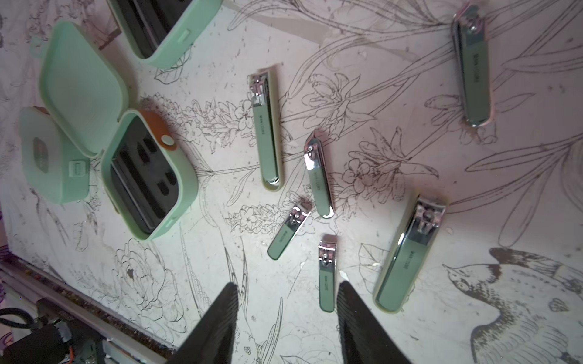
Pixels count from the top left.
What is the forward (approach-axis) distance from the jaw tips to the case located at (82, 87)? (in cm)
18.2 cm
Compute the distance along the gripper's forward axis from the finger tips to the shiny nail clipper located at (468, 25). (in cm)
6.3 cm
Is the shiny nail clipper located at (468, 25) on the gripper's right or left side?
Right
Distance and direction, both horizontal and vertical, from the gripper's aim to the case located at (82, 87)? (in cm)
Left by 23.2 cm and up by 7.0 cm
